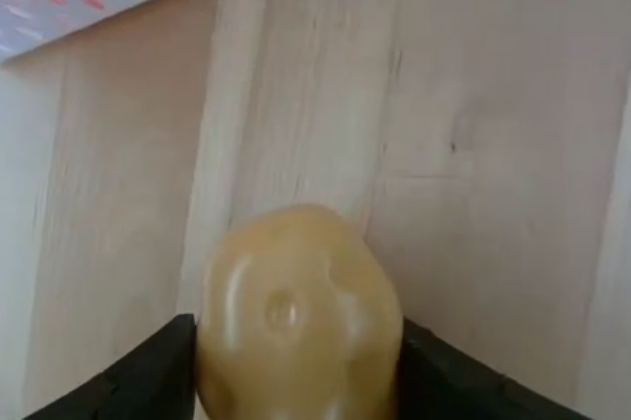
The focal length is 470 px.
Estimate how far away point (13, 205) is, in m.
0.137
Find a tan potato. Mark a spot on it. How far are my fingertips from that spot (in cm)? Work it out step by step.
Where the fingertips would meet: pixel (290, 337), depth: about 11.0 cm
Tan potato: pixel (298, 329), depth: about 8.0 cm
Ahead = object depth - fingertip depth = 8.0 - 11.0 = -3.0 cm
Right of the fingertips: about -0.1 cm
Down from the fingertips: about -0.6 cm
Straight-line distance = sqrt(ahead^2 + right^2 + down^2) = sqrt((-3.0)^2 + (-0.1)^2 + (-0.6)^2) = 3.1 cm
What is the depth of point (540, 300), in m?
0.096
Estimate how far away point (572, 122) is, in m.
0.094
